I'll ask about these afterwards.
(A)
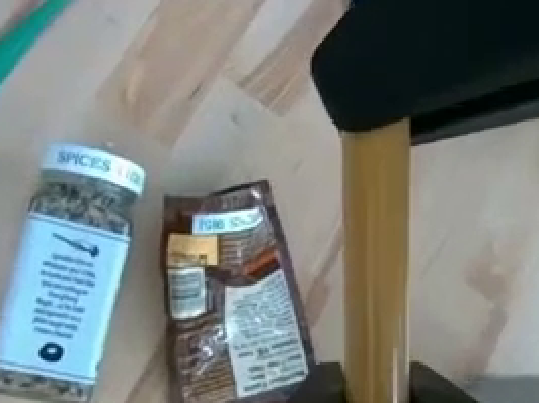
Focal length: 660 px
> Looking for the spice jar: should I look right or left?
left
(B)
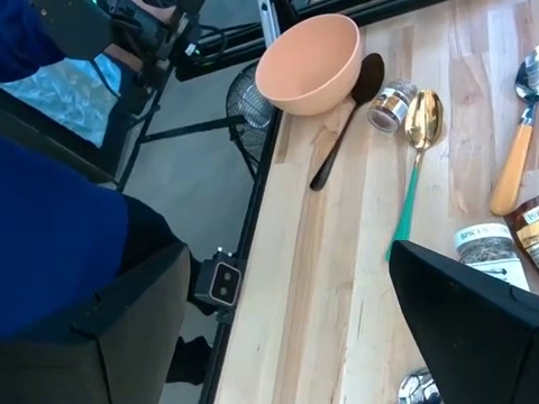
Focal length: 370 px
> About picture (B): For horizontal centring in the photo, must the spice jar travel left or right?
left
